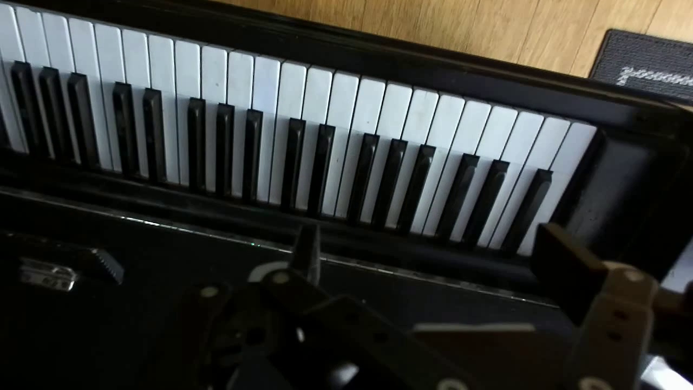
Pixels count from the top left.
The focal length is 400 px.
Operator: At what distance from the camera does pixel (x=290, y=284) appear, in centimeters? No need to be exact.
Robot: 11 centimeters
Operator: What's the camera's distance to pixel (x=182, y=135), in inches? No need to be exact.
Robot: 15 inches
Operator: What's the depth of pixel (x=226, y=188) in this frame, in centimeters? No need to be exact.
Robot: 40 centimeters
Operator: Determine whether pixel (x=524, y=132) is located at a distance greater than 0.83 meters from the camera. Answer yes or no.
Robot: no
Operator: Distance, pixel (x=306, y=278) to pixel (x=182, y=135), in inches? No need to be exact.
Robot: 12 inches
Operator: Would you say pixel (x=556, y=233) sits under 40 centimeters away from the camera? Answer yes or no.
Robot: yes
